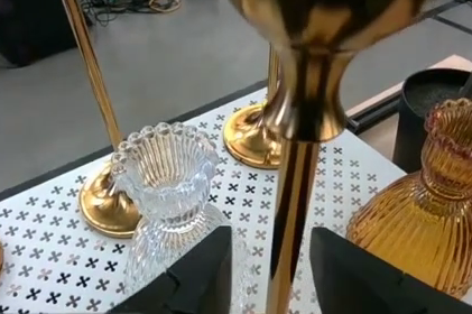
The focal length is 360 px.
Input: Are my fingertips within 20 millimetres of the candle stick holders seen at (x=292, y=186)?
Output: No.
